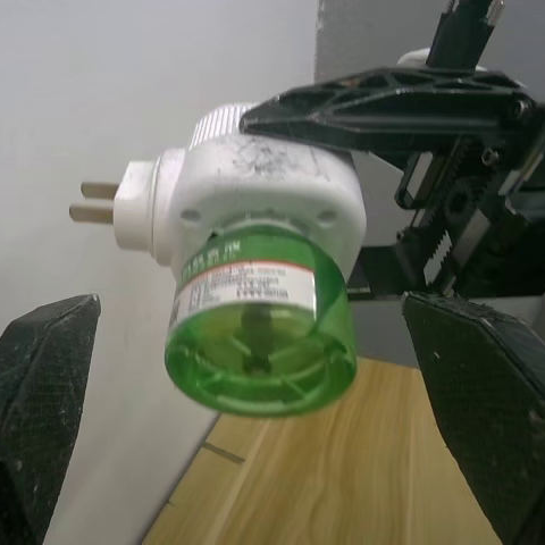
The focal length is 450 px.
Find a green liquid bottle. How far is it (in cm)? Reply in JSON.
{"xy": [261, 340], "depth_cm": 9.3}
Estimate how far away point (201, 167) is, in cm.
10.7
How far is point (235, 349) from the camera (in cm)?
9.6
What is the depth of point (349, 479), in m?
0.395
